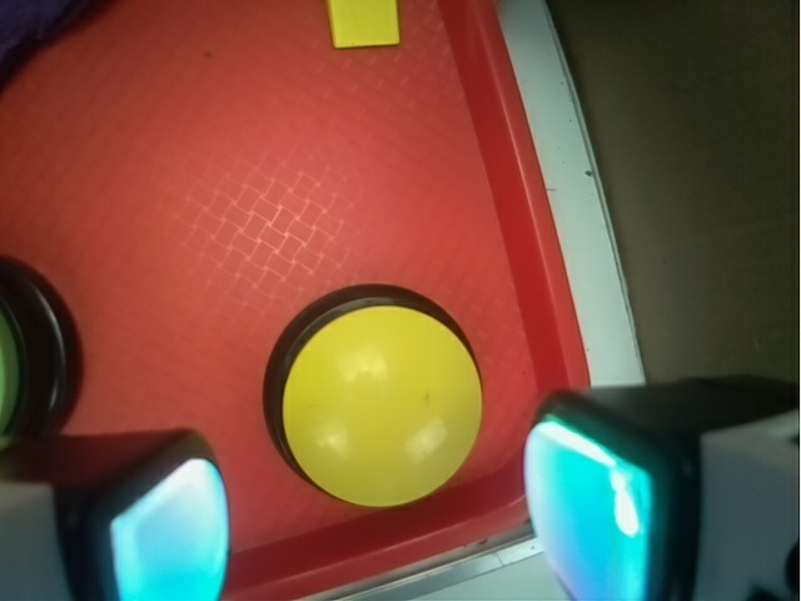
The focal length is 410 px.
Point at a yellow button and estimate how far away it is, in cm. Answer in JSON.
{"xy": [382, 393], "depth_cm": 13.6}
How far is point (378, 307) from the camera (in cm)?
14.0
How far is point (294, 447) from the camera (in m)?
0.135
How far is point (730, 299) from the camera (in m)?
0.148
